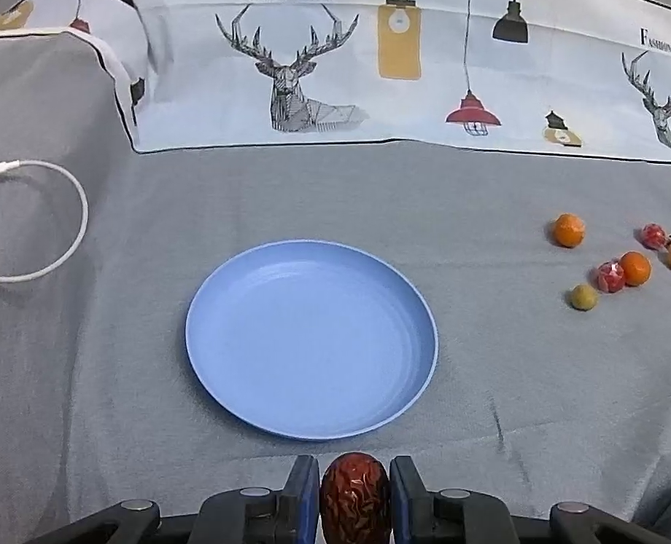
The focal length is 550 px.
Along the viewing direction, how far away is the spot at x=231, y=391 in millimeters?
388 mm.
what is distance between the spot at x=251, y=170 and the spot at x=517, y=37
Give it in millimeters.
435 mm.
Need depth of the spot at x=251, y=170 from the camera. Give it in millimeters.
597 mm.
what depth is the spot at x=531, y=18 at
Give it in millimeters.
693 mm.
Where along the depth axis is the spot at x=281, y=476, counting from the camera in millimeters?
351 mm.
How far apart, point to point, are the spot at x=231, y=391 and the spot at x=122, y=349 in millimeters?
103 mm.
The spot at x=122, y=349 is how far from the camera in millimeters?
413 mm.
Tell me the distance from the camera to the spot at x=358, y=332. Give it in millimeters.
441 mm.
